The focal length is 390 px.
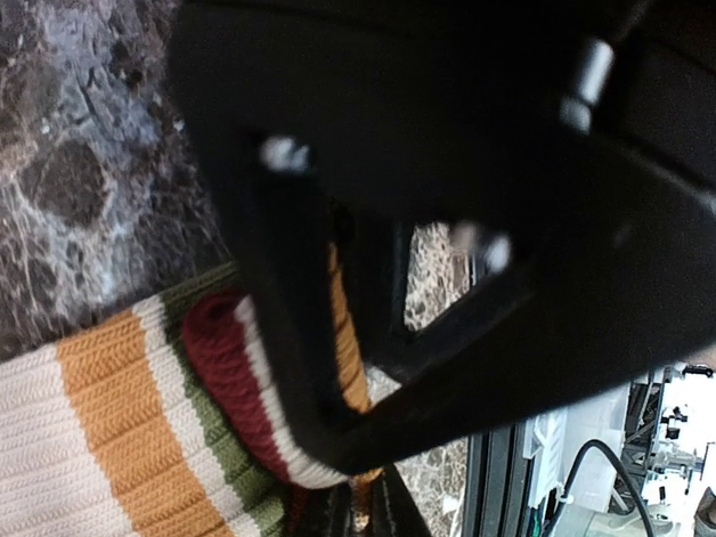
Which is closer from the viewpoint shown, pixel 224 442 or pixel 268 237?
pixel 268 237

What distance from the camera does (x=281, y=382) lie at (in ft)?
0.21

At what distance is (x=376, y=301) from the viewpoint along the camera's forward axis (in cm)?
9.9

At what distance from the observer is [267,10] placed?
0.03m

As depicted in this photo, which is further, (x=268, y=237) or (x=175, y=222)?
(x=175, y=222)

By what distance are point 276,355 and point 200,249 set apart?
0.03 meters

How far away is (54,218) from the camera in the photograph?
0.06 metres

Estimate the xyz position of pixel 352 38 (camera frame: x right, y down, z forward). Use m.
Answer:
(0.000, -0.017, 0.026)

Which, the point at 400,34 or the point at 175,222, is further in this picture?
the point at 175,222

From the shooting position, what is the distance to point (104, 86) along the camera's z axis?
6.0 centimetres

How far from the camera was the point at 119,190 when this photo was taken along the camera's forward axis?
0.211 feet

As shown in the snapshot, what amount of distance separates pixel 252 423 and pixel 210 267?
3.3 cm

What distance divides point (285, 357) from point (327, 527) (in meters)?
0.04

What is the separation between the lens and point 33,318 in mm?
53

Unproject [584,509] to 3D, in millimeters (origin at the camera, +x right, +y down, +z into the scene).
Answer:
(265, 279, 344)

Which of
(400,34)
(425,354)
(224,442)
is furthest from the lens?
(425,354)

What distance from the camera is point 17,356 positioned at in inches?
1.98

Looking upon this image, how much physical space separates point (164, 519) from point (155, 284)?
48 millimetres

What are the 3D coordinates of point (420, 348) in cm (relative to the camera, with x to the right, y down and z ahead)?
(1.6, 2.0, 9.8)

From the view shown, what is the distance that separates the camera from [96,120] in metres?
0.06

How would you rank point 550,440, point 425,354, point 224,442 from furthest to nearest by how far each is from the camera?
1. point 550,440
2. point 425,354
3. point 224,442

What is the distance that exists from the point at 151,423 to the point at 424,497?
11.0 centimetres

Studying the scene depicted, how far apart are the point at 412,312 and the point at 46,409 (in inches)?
4.00
